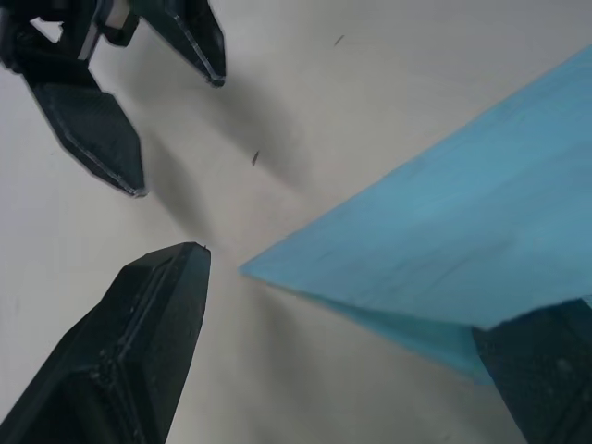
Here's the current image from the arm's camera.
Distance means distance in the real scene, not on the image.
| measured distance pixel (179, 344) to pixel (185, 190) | 11.7 cm. |
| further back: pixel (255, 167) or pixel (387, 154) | Pixel (255, 167). |
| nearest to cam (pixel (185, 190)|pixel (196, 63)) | Pixel (196, 63). |
